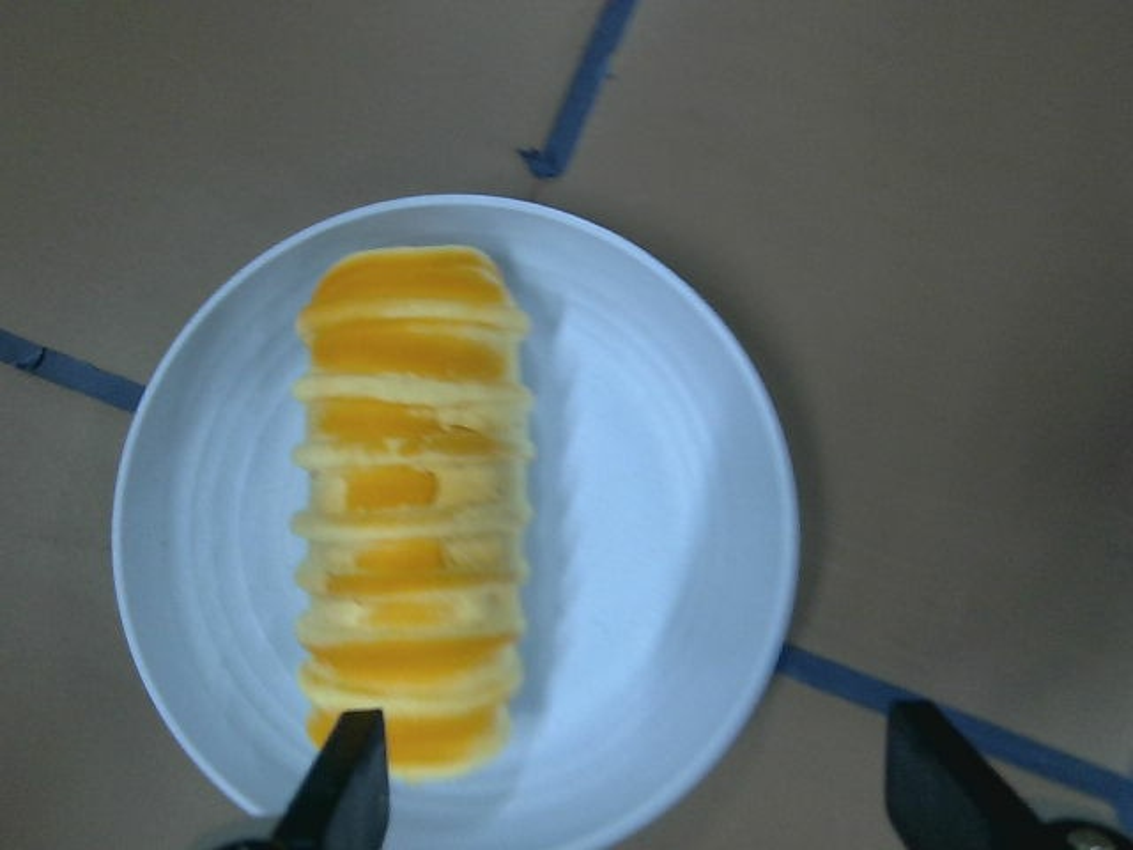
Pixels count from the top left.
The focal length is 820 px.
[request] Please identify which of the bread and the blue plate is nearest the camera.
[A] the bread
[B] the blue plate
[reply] [A]
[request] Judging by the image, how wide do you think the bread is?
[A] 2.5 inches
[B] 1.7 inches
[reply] [A]
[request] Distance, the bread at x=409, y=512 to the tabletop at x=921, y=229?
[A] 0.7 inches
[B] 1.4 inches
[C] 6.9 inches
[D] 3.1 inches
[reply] [C]
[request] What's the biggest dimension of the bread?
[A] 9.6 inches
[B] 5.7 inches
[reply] [B]
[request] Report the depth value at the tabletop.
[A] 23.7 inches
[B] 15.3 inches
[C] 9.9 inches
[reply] [C]
